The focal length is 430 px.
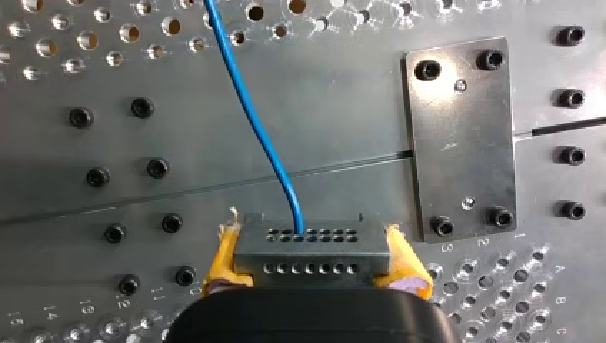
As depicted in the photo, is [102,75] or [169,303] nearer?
[102,75]

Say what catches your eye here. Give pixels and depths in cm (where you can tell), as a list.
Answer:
- blue cable (250, 116)
- dark connector (310, 243)
- bolted metal plate (462, 136): 21.9 cm

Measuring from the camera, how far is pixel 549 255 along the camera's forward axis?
241 mm

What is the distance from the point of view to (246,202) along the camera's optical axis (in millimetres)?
226

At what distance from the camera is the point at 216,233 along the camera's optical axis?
0.230m

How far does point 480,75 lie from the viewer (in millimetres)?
211

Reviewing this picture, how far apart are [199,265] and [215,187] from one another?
44 millimetres

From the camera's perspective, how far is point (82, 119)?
210 millimetres

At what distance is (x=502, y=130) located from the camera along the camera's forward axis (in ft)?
0.717

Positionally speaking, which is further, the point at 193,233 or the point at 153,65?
the point at 193,233

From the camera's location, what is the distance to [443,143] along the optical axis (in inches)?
8.64

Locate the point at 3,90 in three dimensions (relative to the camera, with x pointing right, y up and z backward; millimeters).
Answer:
(-145, 45, -208)

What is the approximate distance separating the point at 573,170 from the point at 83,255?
0.867ft

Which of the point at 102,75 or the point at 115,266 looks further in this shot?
the point at 115,266

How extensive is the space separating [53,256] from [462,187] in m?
0.218

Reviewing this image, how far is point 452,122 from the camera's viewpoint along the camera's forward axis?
0.217 meters

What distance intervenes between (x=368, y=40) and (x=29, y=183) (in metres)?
0.184

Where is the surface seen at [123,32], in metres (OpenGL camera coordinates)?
(-0.086, 0.071, -0.204)
